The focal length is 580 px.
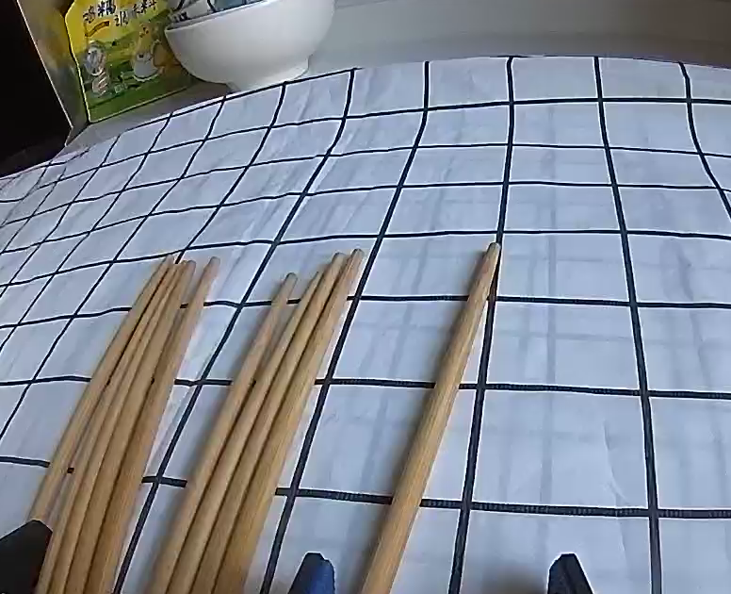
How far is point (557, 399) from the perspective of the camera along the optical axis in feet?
0.508

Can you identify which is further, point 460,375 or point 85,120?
point 85,120

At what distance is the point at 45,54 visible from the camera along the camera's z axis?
486mm

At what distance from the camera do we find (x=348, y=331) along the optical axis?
0.195 meters

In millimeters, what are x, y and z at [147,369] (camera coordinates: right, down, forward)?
(-80, 23, 201)

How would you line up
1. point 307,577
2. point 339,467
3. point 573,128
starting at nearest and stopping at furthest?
point 307,577
point 339,467
point 573,128

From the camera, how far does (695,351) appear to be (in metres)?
0.156

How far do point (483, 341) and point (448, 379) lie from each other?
20 mm

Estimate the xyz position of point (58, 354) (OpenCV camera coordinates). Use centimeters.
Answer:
(-13.7, 1.7, 23.2)

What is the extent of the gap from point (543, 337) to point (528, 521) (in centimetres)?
6.4

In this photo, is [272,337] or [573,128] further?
[573,128]

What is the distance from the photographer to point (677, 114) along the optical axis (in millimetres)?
263

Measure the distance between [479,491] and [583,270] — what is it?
9.5 centimetres

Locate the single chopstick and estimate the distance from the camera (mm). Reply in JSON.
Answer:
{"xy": [438, 410], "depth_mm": 158}

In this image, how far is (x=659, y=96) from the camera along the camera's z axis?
0.267 meters

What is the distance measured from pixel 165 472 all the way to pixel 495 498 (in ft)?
0.329

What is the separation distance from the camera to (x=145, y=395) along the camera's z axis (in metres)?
0.192

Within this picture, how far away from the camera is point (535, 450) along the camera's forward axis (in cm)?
14.4
